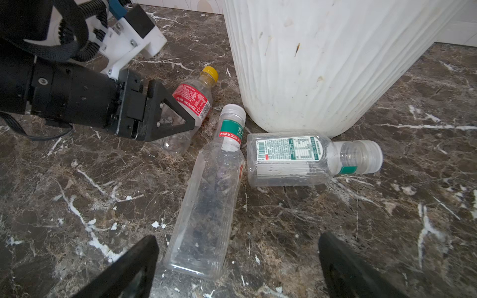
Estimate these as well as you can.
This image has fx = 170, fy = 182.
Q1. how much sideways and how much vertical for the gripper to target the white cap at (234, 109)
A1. 0.003 meters to the left and 0.023 meters up.

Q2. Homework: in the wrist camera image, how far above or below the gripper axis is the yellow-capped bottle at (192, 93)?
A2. 0.042 meters up.

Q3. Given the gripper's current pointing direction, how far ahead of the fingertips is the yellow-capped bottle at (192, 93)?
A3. 0.198 meters.

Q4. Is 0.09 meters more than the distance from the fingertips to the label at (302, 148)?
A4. Nope.

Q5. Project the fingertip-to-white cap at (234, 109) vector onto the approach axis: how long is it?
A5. 0.186 meters.

